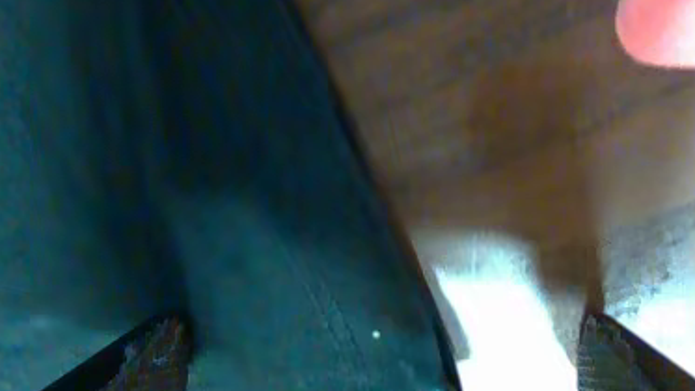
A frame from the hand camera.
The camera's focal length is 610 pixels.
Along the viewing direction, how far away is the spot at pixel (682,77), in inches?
~2.9 in
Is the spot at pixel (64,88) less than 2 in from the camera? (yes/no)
No
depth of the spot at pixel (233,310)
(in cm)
~10.0 cm
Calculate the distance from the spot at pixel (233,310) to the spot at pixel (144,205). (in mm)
~22 mm
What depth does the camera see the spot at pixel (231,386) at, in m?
~0.107 m
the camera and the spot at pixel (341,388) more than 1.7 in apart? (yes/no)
Yes
